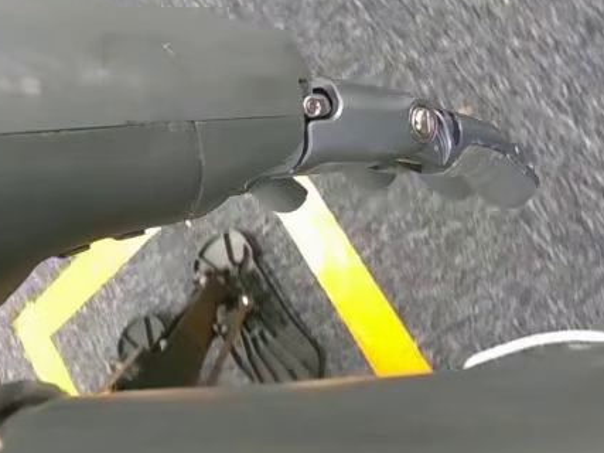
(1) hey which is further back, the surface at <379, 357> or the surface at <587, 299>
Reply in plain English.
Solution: That would be the surface at <379, 357>.
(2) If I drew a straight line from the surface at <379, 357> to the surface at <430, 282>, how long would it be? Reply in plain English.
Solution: I'd say 104 millimetres.
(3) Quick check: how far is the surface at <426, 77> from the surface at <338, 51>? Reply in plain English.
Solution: I'd say 112 millimetres.
